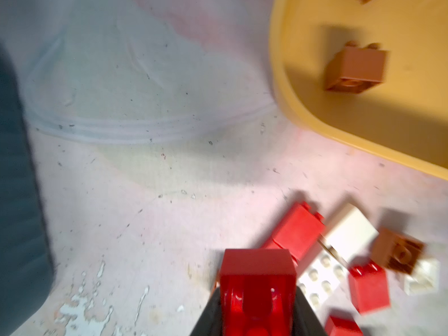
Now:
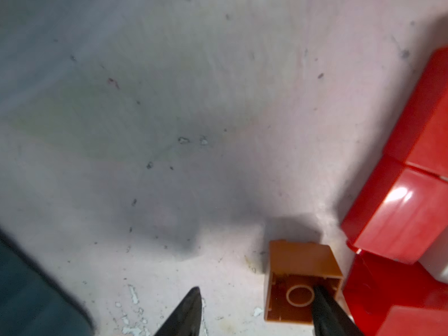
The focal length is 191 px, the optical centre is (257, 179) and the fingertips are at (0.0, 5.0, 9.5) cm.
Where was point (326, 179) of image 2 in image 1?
[244, 236]
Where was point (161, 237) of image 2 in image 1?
[143, 236]
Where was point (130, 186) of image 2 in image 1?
[143, 202]
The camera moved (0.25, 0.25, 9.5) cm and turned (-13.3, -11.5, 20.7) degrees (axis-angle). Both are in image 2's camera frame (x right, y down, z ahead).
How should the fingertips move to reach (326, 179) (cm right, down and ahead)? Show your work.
Same point in image 1: (244, 236)
Lens distortion: small
Corrected for the turn = (244, 236) rotated by (13.3, 11.5, -20.7) degrees = (294, 185)
Shift in x = 294 - 326 = -32 px
Pixels from centre = 294 - 257 = 37 px
Depth = (focal length · move right - pixels from centre · move ahead) / shift = (191 · 0.25 - 37 · 9.5) / (-32) = (47.75 - 351.5) / (-32) = -303.75 / (-32) = 9.5 cm
Right of the camera = (x - centre x) · depth / focal length = (326 - 257) · 9.5 / 191 = 3.4 cm
Down from the camera = (y - centre y) · depth / focal length = (179 - 179) · 9.5 / 191 = 0.0 cm
From the fingertips = (right, down, depth) - fingertips = (3.4, 0.0, 9.5) - (0.0, 5.0, 9.5) = (3.4, -5.0, 0.0) cm
Between the fingers? no
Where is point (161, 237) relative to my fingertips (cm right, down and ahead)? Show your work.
Same point in image 1: (143, 236)
Lens distortion: small
Corrected for the turn = (143, 236) rotated by (13.3, 11.5, -20.7) degrees = (210, 213)
Shift in x = 210 - 161 = 49 px
Pixels from centre = 210 - 257 = -47 px
Depth = (focal length · move right - pixels from centre · move ahead) / shift = (191 · 0.25 - (-47) · 9.5) / 49 = (47.75 - (-446.5)) / 49 = 494.25 / 49 = 10.1 cm
Right of the camera ≈ -5.0 cm
Down from the camera ≈ 2.8 cm
From the fingertips = (right, down, depth) - fingertips = (-5.0, 2.8, 10.1) - (0.0, 5.0, 9.5) = (-5.0, -2.2, 0.6) cm
Between the fingers? no
